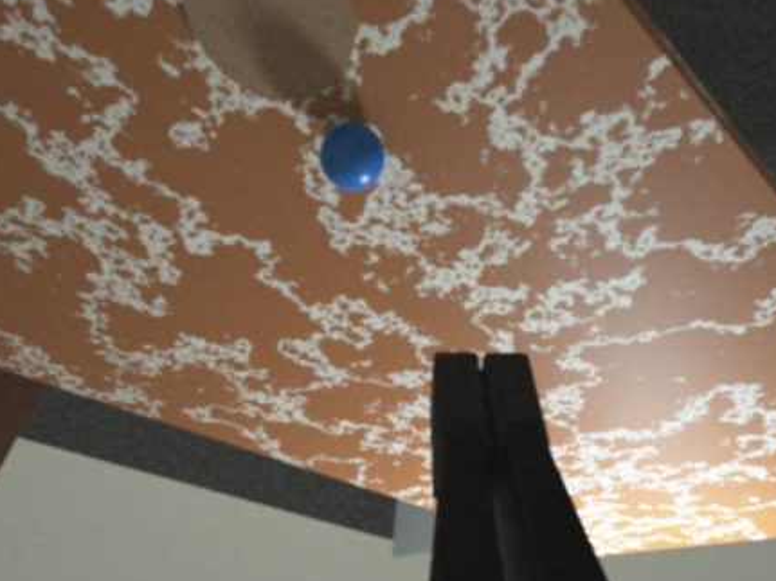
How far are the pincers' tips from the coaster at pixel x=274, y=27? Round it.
10 inches
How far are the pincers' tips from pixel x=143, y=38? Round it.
12 inches
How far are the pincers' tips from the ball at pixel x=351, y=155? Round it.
9 inches
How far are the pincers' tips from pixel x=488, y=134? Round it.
10 inches
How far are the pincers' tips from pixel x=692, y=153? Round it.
12 inches
